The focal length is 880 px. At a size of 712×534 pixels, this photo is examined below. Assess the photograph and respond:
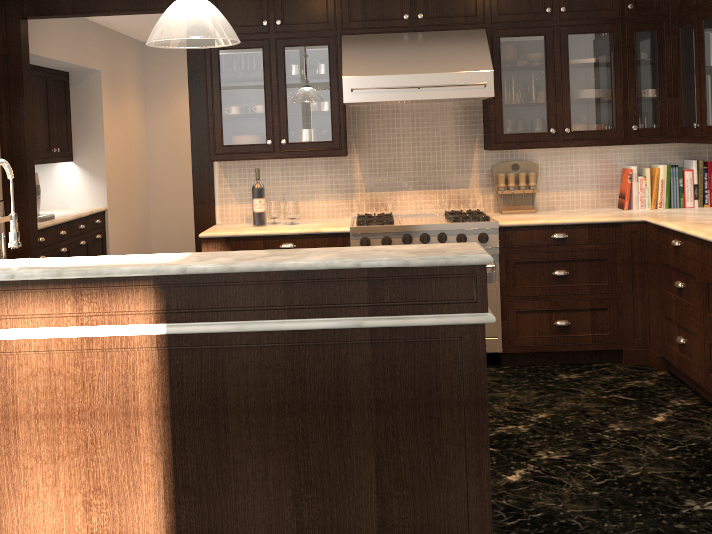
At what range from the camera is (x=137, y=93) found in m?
9.10

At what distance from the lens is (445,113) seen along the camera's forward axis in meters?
5.92

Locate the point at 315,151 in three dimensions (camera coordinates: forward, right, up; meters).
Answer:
(5.67, -0.26, 0.75)

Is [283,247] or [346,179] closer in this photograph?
[283,247]

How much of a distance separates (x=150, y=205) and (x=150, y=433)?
7052 millimetres

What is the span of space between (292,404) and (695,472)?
1.97 m

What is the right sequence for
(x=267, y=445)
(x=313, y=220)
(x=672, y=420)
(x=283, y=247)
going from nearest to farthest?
(x=267, y=445), (x=672, y=420), (x=283, y=247), (x=313, y=220)

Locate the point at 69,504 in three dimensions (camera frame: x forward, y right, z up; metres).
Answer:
(2.88, -0.91, -0.74)

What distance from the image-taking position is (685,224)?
16.0 feet

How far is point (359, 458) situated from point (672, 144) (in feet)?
13.2

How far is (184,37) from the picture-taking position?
276cm

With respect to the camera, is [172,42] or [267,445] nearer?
[267,445]

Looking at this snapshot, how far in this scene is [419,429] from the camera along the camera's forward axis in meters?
2.82

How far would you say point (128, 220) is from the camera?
874 cm

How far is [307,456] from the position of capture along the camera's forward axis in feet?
9.32

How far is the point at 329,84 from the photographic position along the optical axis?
5.62 metres

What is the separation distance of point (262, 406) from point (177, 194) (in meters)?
7.06

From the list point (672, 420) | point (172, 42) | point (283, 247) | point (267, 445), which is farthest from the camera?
point (283, 247)

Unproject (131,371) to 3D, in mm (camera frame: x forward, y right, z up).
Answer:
(2809, -705, -324)

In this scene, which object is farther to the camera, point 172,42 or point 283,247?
point 283,247

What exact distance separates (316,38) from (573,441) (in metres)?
2.92

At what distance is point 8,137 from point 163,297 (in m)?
3.76

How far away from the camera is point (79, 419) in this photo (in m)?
2.83
